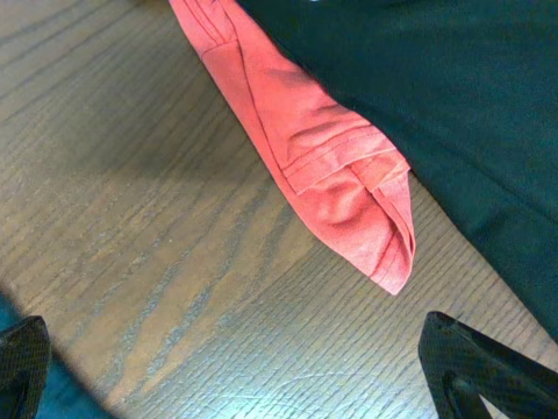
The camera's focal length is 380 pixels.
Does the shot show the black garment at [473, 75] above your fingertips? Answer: yes
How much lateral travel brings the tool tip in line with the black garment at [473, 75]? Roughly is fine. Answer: right by 15 centimeters
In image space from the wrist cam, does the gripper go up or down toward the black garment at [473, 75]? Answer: up
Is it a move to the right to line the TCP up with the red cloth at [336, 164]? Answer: yes
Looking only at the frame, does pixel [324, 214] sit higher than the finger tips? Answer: yes
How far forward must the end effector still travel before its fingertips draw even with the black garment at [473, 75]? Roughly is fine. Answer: 17 centimeters
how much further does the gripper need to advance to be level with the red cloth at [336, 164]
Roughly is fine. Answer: 13 centimeters
